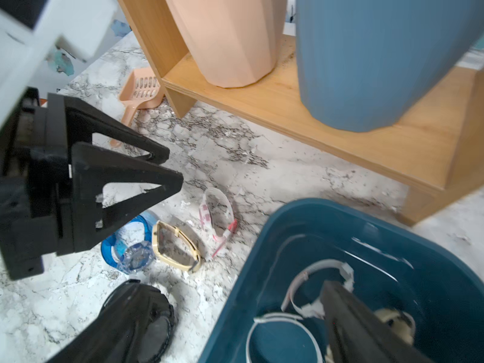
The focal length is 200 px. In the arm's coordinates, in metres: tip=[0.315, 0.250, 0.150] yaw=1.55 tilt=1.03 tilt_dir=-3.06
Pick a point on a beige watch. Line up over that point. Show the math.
Beige watch: pixel (161, 224)
Going straight down, the gripper lands at: (250, 306)
Gap right in the picture ≈ -0.109 m
Gap up in the picture ≈ 0.084 m
Picture right, in the arm's axes = (cos(yaw), sin(yaw)) = (cos(1.55), sin(1.55)) = (0.021, 1.000)
Picture up, in the arm's axes = (-sin(yaw), cos(yaw)) = (-1.000, 0.021)
Move = gap right × picture right + gap up × picture up = -0.109 × (0.021, 1.000) + 0.084 × (-1.000, 0.021) = (-0.086, -0.107) m
New position = tip + move = (0.315, 0.250) + (-0.086, -0.107) = (0.229, 0.143) m
Length of the move = √((-0.086)² + (-0.107)²) = 0.137 m
Lined up before the move (within 0.02 m)? 0.137 ≥ 0.02, so no
